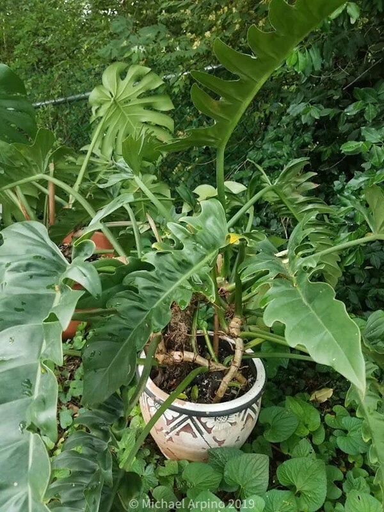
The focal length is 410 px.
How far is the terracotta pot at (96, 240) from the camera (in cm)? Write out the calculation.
Edges: (62, 240), (114, 254)
Physical size ≈ 20.2 cm
Apparent size = √((114 − 62)² + (254 − 240)²) = 54 px
Distance from the camera = focal length × physical size / apparent size = 410 × 20.2 / 54 = 153.4 cm
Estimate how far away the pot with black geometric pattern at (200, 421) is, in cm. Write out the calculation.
Edges: (139, 408), (260, 408)
Physical size ≈ 28.8 cm
Apparent size = 260 − 139 = 121 px
Distance from the camera = focal length × physical size / apparent size = 410 × 28.8 / 121 = 97.6 cm
